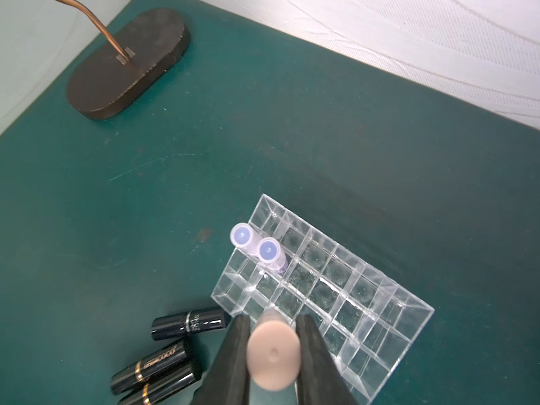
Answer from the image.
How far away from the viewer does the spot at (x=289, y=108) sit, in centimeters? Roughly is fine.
31 cm.
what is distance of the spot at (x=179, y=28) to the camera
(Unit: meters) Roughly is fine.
0.37 m.
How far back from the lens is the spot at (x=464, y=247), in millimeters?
231 mm.
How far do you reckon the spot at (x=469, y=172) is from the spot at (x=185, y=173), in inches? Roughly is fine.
13 in.
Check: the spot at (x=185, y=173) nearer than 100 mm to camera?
No.
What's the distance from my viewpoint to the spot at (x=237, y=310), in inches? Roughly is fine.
9 in.
